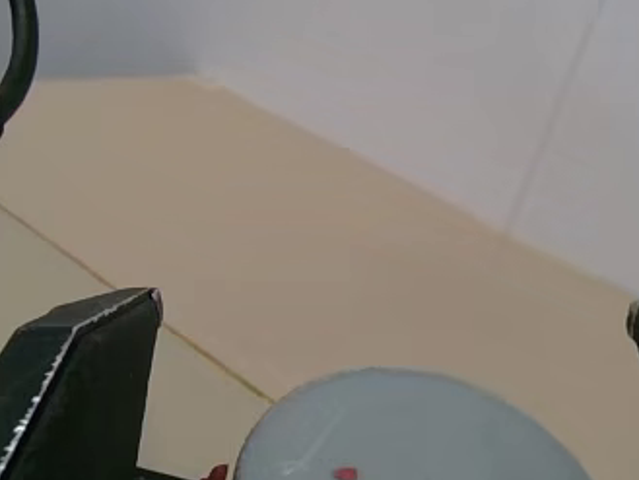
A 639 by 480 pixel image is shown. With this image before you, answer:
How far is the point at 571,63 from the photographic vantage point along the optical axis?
0.647 metres

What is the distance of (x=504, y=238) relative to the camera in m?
0.695

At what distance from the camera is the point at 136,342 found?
0.092 meters

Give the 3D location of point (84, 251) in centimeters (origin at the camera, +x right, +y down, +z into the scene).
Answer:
(-13.8, 0.7, 45.5)

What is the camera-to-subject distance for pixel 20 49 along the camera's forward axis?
0.503ft

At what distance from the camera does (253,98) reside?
82.6 cm

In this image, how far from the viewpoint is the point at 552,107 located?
662 mm

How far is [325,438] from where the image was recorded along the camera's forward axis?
0.342 feet

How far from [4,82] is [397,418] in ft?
0.329

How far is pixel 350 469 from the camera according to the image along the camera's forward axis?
98 mm

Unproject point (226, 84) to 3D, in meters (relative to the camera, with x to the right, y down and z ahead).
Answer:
(-0.101, -0.170, 0.839)

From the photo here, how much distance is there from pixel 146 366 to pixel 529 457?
0.170 feet

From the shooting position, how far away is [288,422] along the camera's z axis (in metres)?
0.109

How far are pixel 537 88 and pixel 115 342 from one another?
25.14 inches

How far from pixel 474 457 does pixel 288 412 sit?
0.090 ft

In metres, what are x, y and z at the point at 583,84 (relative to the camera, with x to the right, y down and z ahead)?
(0.225, -0.132, 0.645)
